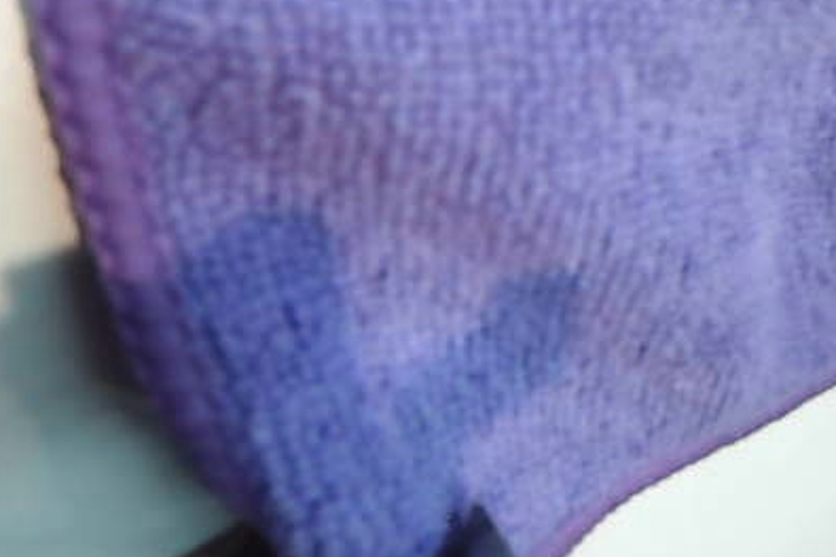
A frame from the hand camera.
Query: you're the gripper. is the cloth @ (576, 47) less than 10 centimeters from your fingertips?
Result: Yep
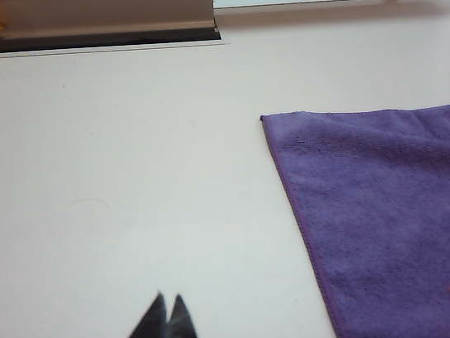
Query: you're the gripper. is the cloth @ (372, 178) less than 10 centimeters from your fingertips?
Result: Nope
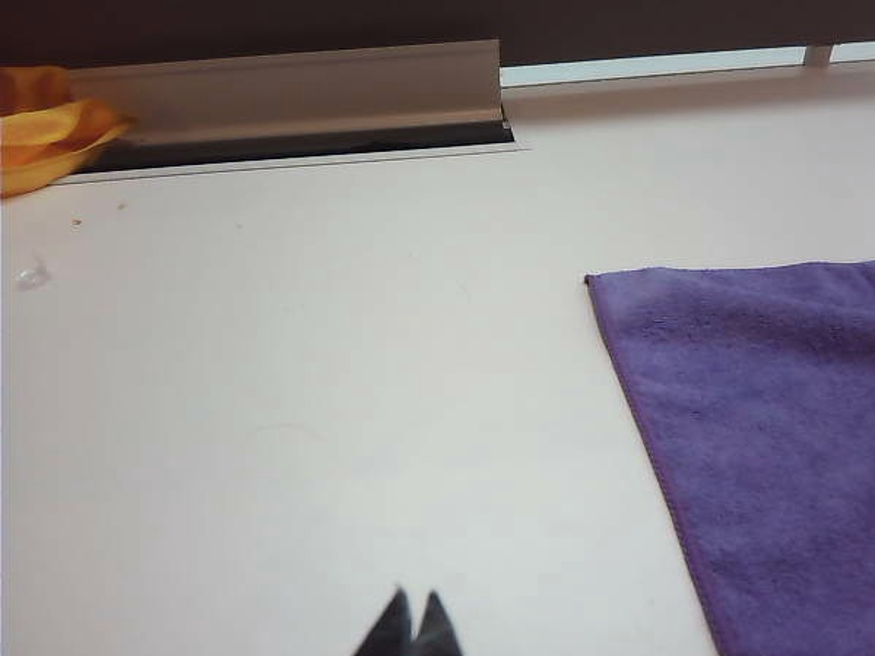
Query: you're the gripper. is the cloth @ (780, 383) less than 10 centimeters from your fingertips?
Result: Nope
